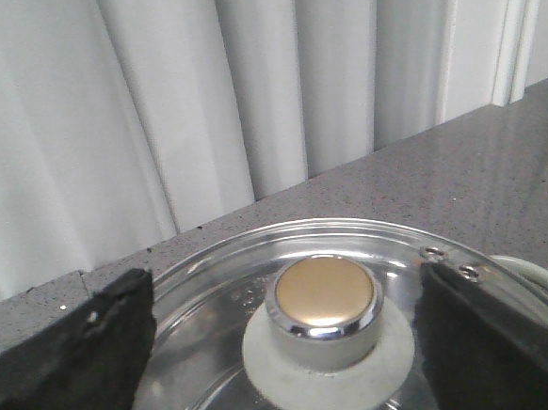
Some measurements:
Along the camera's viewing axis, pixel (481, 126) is 27.7 inches out.
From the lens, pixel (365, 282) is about 7.4 inches away.
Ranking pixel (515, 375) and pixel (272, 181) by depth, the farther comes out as pixel (272, 181).
